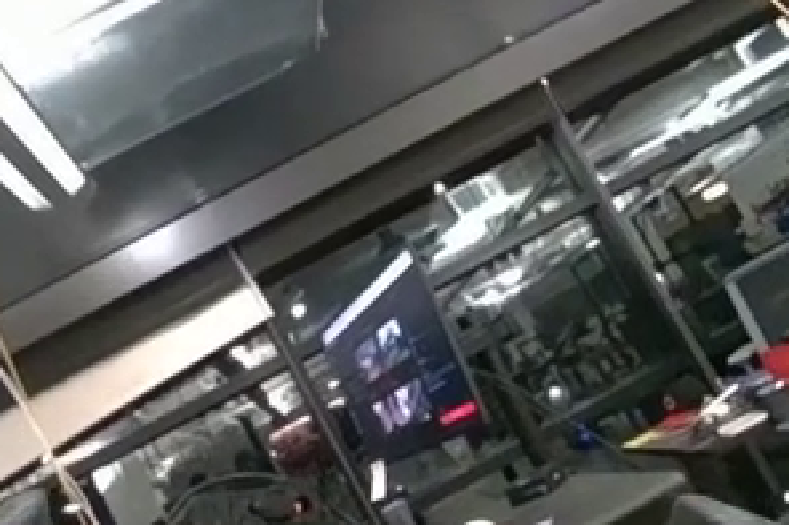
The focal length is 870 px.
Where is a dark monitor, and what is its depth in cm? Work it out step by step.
Pixel: (395, 361)
Opposite edges: (367, 289), (430, 447)
Apparent span = √((430 − 367)² + (447 − 289)²) = 170 px
True span ≈ 31.1 cm
Distance = focal length × true span / apparent span = 870 × 31.1 / 170 = 159.2 cm
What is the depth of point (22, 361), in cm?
358.9
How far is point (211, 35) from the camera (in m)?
3.26
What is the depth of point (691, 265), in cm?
360.5
